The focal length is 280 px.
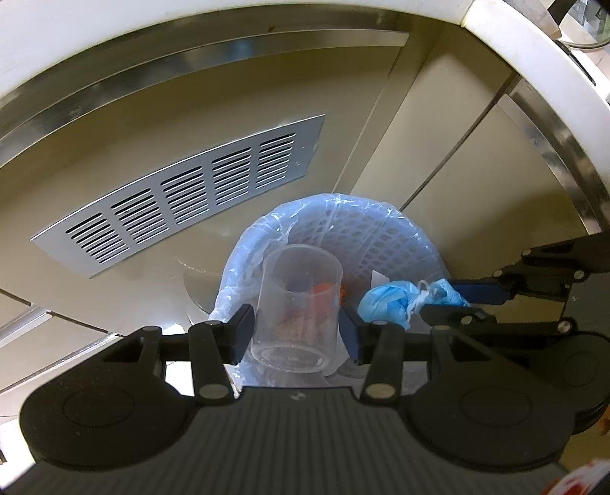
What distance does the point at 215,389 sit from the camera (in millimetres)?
60

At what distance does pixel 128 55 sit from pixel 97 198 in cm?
9.8

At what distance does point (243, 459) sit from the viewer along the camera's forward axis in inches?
1.55

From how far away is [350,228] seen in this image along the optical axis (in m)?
0.32

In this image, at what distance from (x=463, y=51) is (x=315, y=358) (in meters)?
0.24

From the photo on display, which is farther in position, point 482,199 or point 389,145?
point 389,145

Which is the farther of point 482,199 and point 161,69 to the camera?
point 482,199

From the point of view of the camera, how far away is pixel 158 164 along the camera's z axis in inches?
6.16

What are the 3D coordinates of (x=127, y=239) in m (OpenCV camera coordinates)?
(-0.134, -0.001, 0.196)

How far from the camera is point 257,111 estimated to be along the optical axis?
0.17m

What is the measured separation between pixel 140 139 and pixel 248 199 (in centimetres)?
12.8

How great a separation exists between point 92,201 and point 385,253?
30.5 centimetres

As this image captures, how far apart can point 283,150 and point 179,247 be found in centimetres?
13.1

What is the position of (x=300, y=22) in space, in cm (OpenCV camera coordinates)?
(0.1, -11.4, 11.6)

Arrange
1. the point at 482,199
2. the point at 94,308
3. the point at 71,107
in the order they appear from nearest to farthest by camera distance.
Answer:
the point at 71,107, the point at 482,199, the point at 94,308

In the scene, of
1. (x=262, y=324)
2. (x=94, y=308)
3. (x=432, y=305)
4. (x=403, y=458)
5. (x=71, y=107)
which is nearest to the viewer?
(x=403, y=458)

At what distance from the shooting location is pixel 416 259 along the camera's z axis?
307mm

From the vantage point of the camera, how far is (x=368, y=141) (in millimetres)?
280

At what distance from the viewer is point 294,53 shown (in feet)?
0.45

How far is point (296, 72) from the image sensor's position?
15.1 cm

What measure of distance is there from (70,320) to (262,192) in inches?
10.17

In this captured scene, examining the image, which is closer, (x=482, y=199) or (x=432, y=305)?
(x=432, y=305)

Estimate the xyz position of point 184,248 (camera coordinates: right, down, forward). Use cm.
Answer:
(-10.9, 0.7, 25.9)
